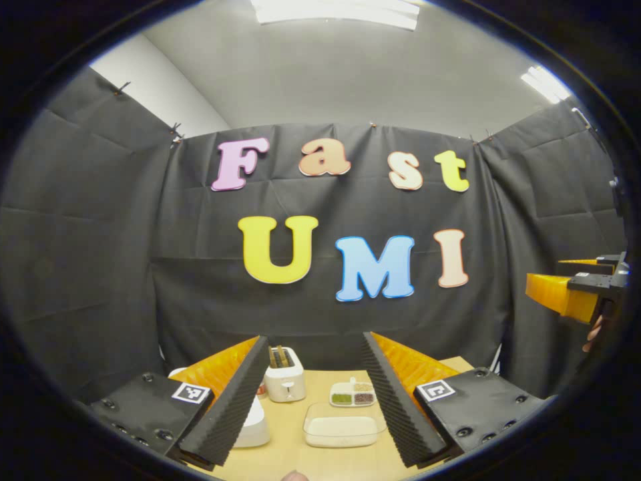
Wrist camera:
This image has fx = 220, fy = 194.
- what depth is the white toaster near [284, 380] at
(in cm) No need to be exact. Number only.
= 54
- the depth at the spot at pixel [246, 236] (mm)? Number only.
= 933
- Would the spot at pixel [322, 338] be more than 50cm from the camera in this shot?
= Yes.
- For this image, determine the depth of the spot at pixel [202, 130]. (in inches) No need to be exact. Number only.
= 74
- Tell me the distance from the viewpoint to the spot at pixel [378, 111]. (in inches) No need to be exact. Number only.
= 89
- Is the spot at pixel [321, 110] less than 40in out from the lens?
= No.
